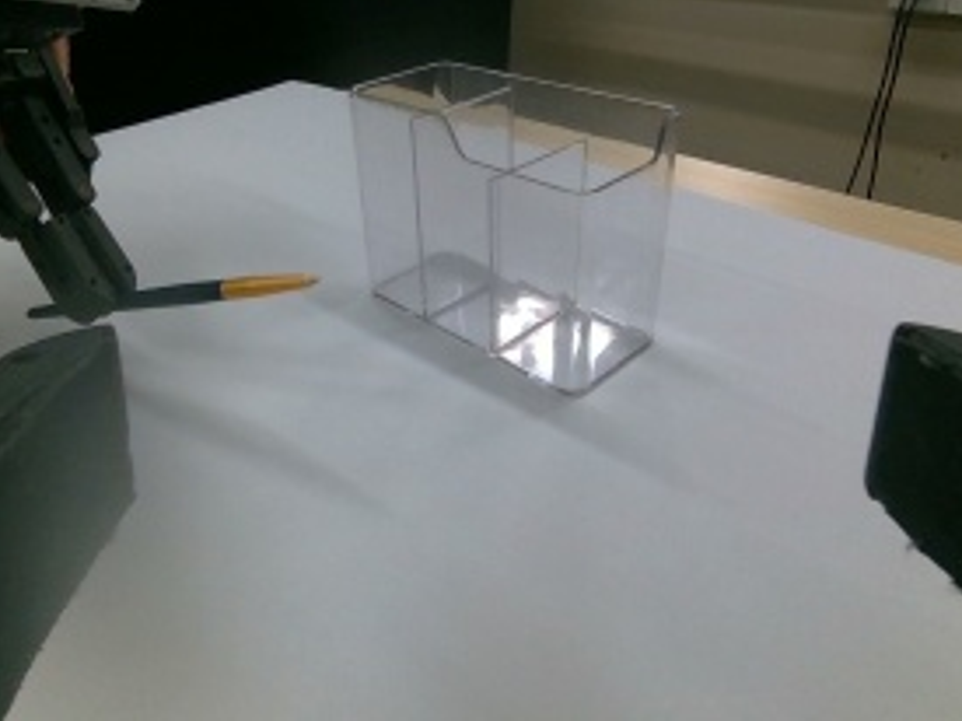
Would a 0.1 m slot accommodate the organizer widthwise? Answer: No.
